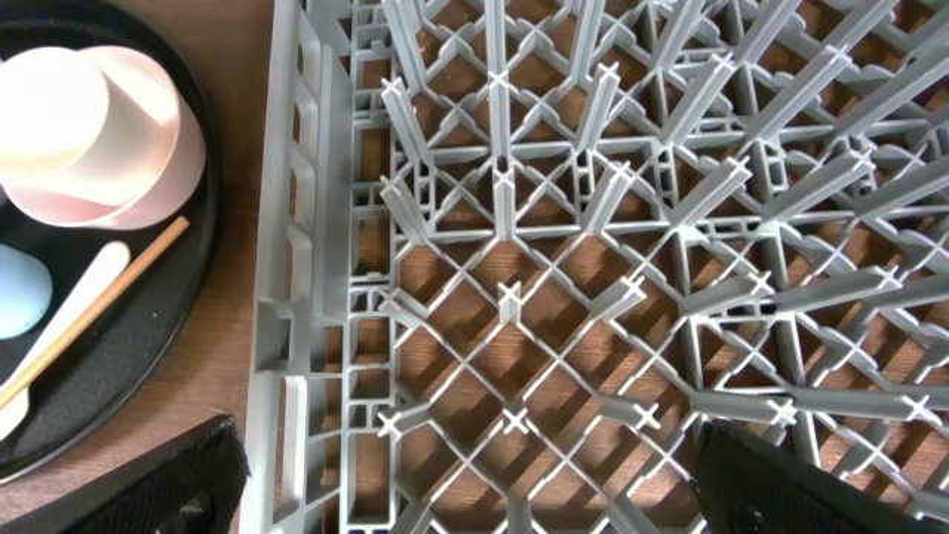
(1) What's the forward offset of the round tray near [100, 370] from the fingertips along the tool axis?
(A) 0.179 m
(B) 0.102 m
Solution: (A) 0.179 m
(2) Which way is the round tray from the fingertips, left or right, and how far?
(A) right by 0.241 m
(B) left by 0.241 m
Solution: (B) left by 0.241 m
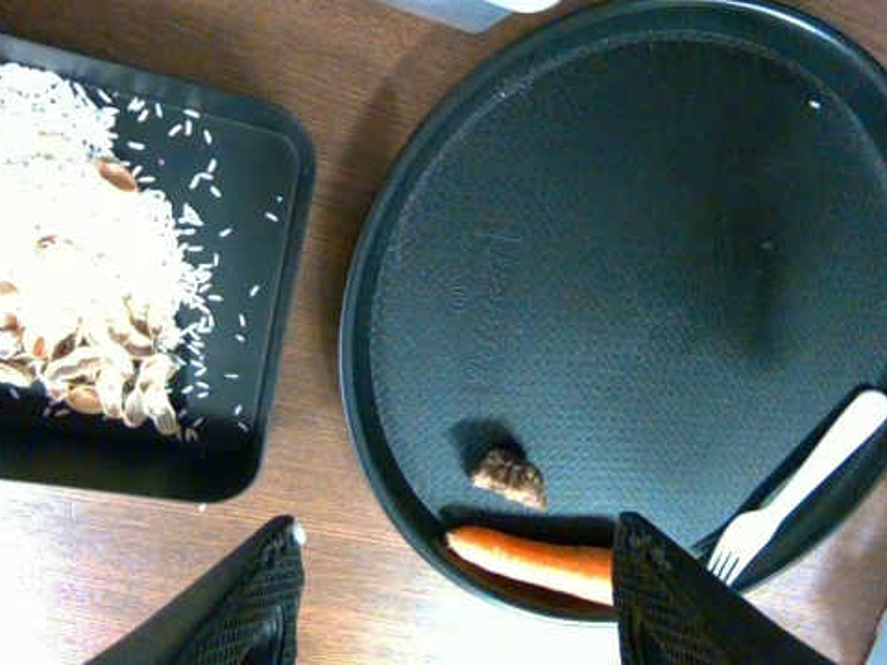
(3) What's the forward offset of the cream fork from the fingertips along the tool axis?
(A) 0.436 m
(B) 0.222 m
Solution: (B) 0.222 m
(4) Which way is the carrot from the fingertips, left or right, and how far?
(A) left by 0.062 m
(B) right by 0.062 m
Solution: (B) right by 0.062 m
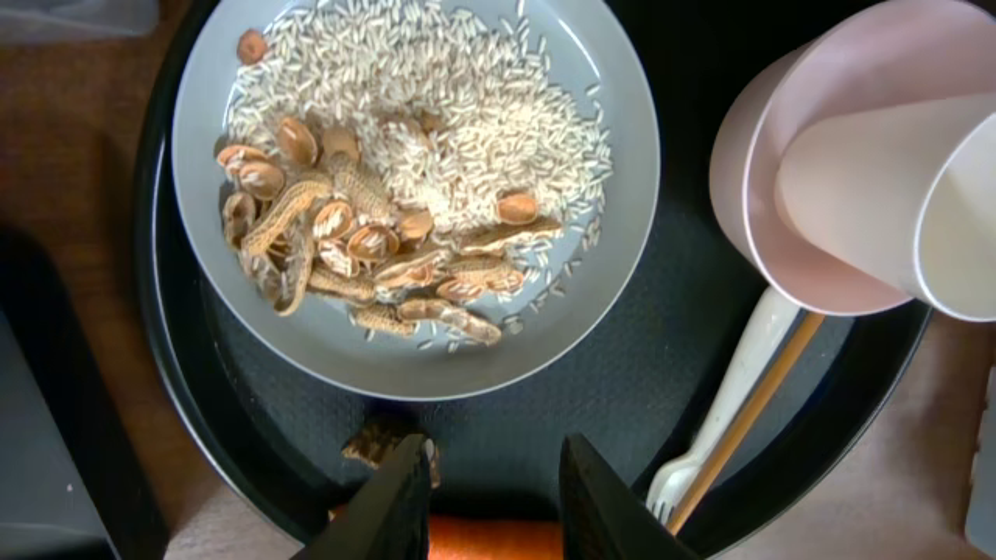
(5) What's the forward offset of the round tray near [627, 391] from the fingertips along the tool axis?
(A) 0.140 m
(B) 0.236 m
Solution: (A) 0.140 m
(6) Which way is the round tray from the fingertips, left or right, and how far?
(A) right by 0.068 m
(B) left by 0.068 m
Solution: (A) right by 0.068 m
